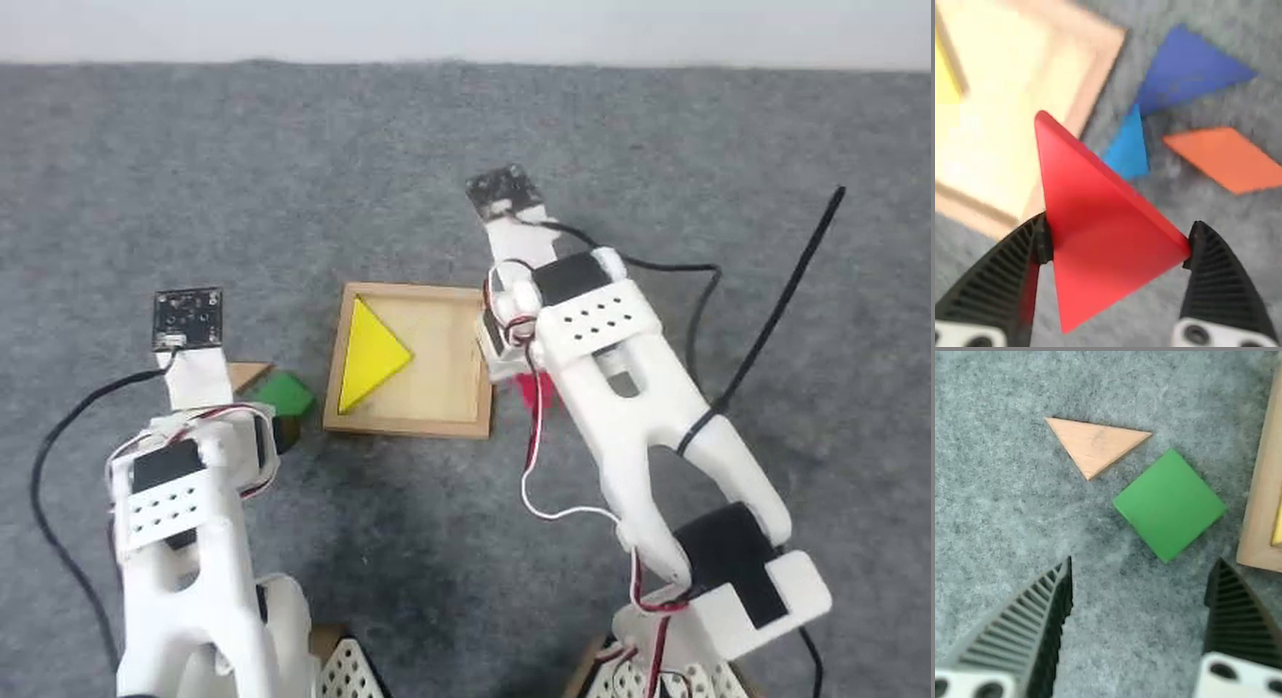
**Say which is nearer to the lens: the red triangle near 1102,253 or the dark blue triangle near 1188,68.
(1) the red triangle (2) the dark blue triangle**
(1) the red triangle

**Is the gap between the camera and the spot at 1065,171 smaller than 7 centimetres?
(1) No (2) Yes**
(1) No

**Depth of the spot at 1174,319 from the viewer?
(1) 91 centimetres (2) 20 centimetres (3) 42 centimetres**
(2) 20 centimetres

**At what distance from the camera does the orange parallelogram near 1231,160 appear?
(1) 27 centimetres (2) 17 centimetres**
(2) 17 centimetres

